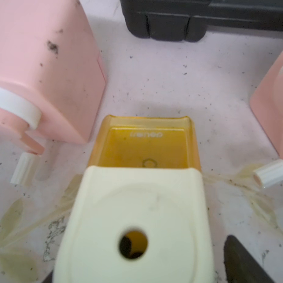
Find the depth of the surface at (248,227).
It's 131 mm away.
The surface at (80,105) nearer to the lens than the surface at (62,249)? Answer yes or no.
no
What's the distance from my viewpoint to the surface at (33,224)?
I'd estimate 145 mm.
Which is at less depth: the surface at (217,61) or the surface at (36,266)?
That's the surface at (36,266).
